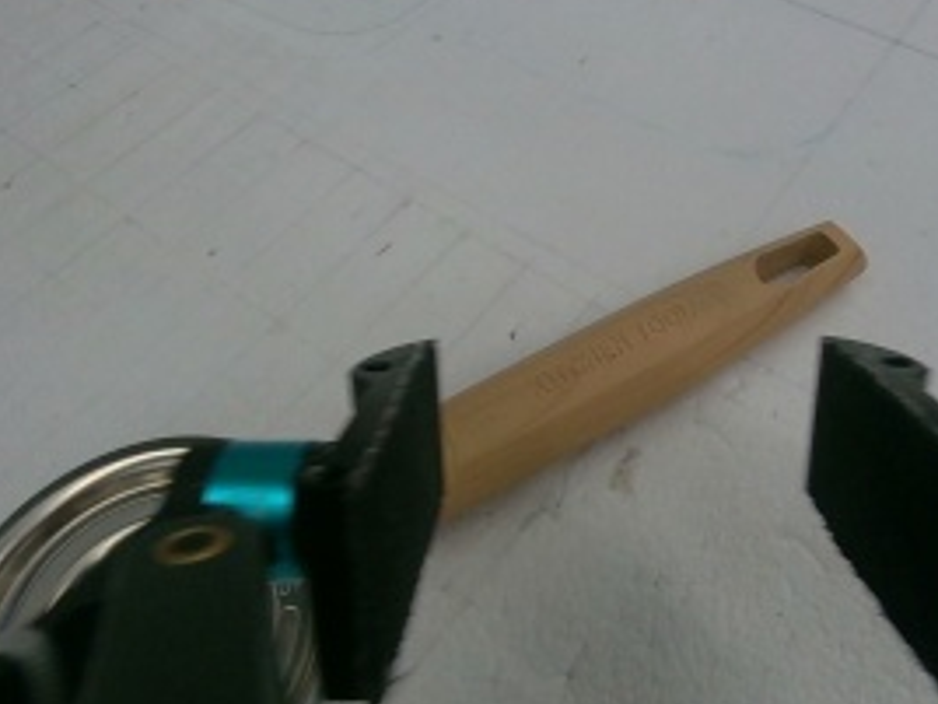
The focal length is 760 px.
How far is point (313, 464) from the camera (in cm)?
7.4
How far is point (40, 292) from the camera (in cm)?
18.7
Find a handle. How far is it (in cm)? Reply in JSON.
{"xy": [645, 355], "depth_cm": 15.5}
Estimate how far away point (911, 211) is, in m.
0.189
